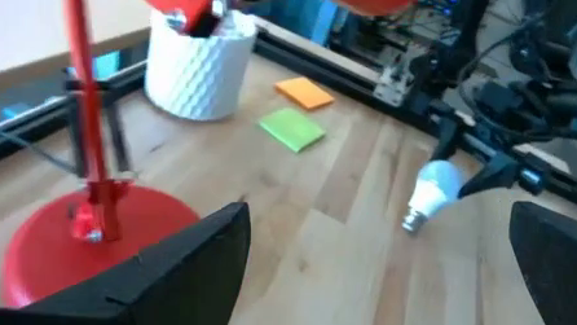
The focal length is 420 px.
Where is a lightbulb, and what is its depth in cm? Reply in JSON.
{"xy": [439, 183], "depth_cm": 50.4}
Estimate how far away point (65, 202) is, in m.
0.334
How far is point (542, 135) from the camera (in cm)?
52.8
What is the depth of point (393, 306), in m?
0.413
